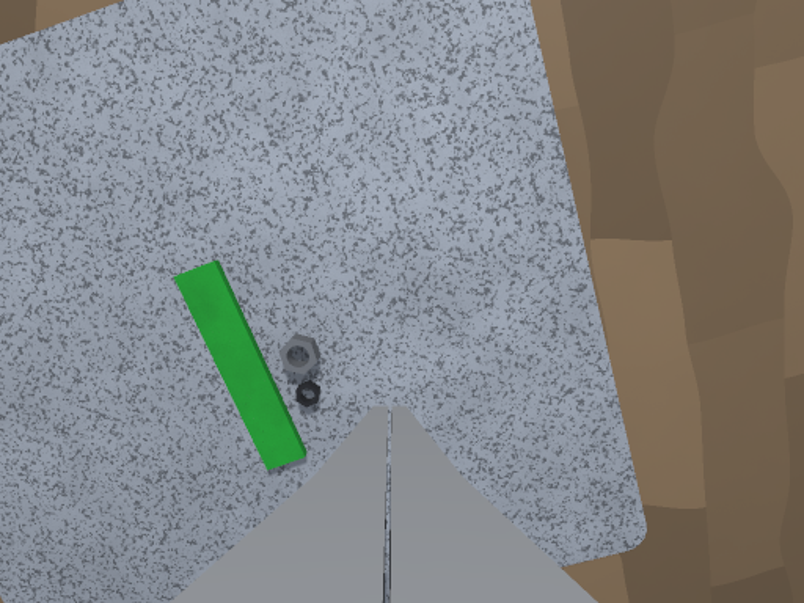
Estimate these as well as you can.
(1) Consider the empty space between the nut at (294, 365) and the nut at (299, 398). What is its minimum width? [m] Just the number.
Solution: 0.007
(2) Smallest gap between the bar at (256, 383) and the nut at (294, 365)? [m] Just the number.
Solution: 0.013
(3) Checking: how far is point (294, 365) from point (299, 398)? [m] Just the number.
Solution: 0.021
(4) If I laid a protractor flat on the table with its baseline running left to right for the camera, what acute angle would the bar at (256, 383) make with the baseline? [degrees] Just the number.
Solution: 69
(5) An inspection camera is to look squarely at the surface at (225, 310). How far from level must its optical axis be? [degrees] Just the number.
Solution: 89
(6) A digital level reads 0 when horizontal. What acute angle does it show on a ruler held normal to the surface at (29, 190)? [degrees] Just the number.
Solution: 90
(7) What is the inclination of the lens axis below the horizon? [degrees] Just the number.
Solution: 78
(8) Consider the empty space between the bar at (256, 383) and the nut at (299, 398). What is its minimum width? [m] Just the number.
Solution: 0.010
